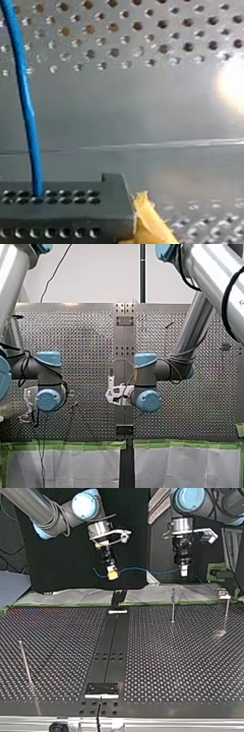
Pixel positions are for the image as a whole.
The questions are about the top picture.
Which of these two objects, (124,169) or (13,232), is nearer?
(13,232)

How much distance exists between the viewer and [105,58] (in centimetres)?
39.8

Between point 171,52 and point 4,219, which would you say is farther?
point 171,52

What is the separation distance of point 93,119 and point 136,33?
79mm

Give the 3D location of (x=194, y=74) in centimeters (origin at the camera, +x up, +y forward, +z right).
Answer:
(3.9, 40.9, 5.9)

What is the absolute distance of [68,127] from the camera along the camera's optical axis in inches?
15.77

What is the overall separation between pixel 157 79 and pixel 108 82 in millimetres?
40

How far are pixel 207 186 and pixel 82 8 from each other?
18.5 cm

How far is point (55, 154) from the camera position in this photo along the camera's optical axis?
402mm

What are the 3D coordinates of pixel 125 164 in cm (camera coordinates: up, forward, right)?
(-3.7, 41.1, 0.3)

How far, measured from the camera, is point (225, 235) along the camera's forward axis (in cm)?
42.9

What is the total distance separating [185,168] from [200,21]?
4.82 inches

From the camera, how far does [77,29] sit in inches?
15.44

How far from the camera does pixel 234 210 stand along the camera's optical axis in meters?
0.428

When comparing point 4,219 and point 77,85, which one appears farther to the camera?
point 77,85

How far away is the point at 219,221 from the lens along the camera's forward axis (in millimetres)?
427

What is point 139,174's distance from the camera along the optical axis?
413mm

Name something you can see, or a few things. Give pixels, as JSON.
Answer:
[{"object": "cable", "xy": [22, 85]}]
